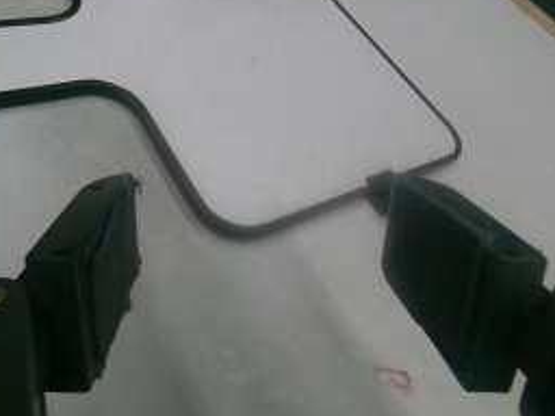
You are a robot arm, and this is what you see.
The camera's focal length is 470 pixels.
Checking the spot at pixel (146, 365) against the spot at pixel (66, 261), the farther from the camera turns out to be the spot at pixel (146, 365).
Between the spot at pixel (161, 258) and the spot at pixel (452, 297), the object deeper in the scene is the spot at pixel (161, 258).
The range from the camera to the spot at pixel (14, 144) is 15.2 cm.
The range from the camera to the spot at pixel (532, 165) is 28.0 cm.
